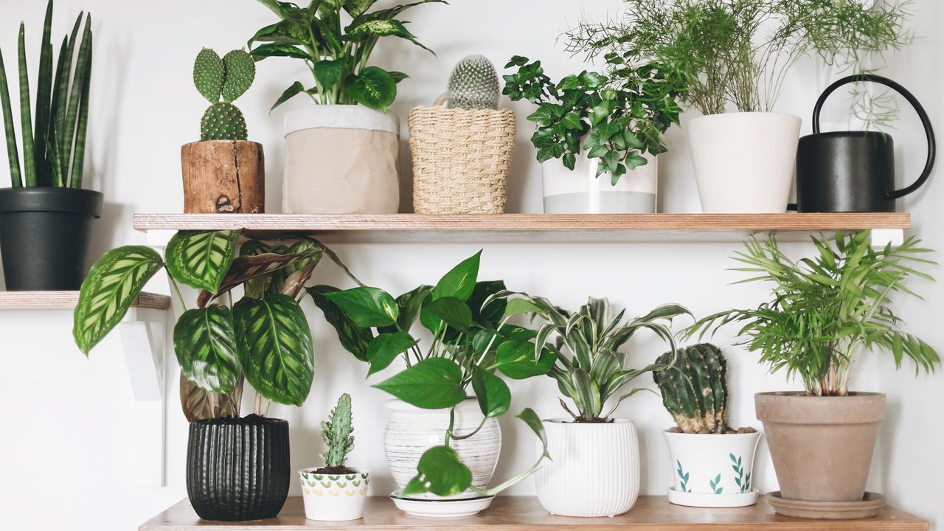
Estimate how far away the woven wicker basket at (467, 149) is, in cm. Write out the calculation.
Opposite edges: (442, 97), (442, 214)
True span ≈ 17.1 cm
Span in the image = 214 - 97 = 117 px
Focal length ≈ 810 px
Depth = focal length * true span / span in the image = 810 * 17.1 / 117 = 118.4 cm
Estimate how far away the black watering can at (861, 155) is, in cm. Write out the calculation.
Opposite edges: (796, 148), (936, 149)
True span ≈ 20.3 cm
Span in the image = sqrt((936 - 796)^2 + (149 - 148)^2) = 140 px
Depth = focal length * true span / span in the image = 810 * 20.3 / 140 = 117.5 cm
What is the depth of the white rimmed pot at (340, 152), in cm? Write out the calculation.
Opposite edges: (284, 159), (398, 159)
True span ≈ 16.7 cm
Span in the image = 398 - 284 = 114 px
Depth = focal length * true span / span in the image = 810 * 16.7 / 114 = 118.7 cm
